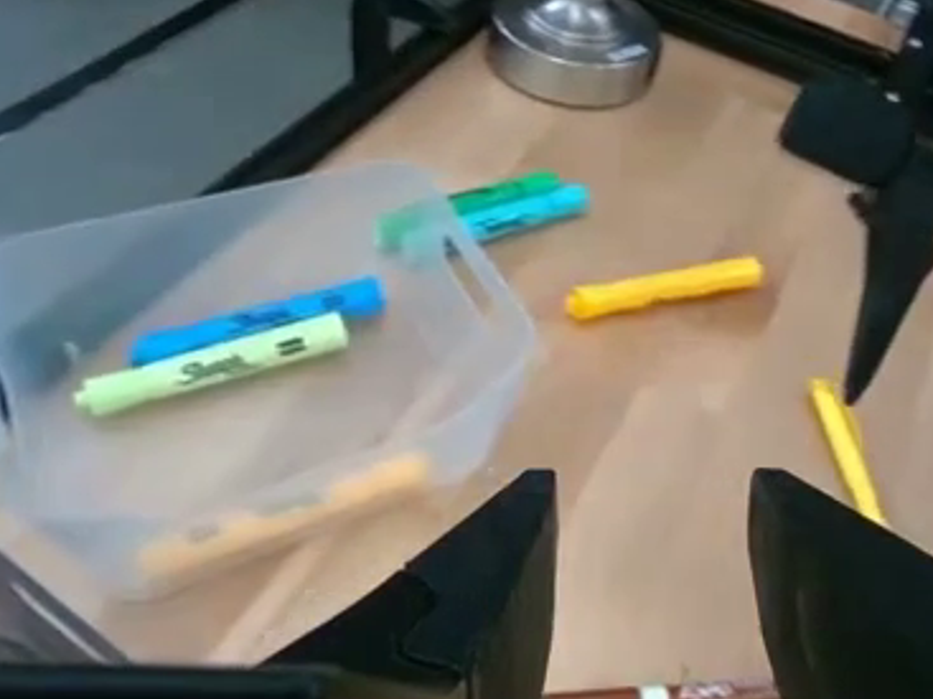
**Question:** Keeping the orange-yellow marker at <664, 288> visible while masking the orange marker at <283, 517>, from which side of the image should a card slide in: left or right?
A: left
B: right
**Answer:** A: left

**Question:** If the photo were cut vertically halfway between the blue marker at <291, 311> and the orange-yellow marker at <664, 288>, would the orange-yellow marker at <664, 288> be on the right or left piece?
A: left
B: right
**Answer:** B: right

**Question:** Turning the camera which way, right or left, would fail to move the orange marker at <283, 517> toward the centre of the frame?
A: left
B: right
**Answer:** B: right

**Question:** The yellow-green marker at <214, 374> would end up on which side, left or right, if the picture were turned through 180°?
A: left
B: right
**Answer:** B: right

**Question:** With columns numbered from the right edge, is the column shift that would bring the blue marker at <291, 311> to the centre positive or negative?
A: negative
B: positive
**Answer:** A: negative

